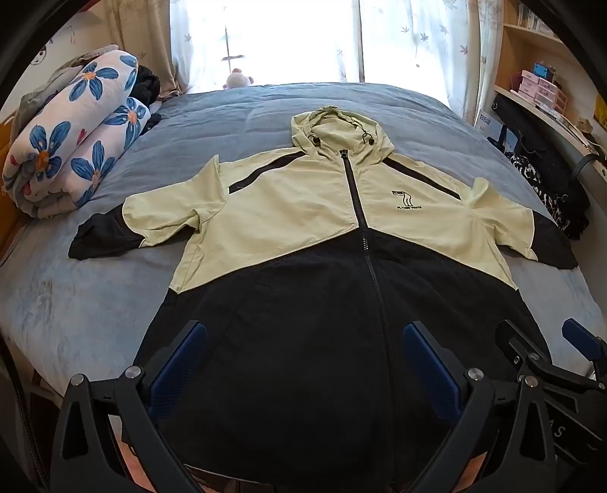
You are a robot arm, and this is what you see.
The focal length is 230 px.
Which has the larger distance to the camera, point (375, 348) or point (201, 296)?
=> point (201, 296)
If I'm looking through this camera, how far away is point (195, 101)? No need to be exact. Don't use digits.
=> nine hundred six millimetres
Give me the depth of the plush toy. No need to be exact. Don't use digits.
=> one thousand forty-four millimetres
How far off is the hooded zip jacket at (303, 211) from whoever took this picture? No need to be exact. Don't use digits.
=> three hundred eighty-three millimetres
